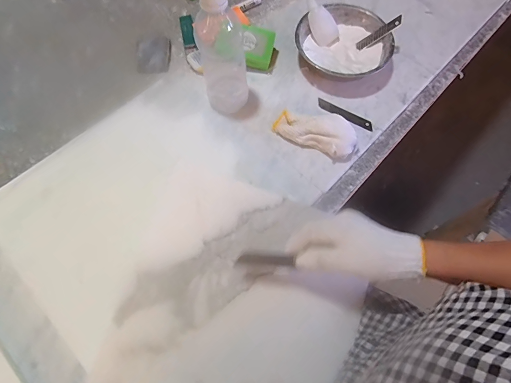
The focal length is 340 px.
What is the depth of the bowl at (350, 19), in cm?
58.2
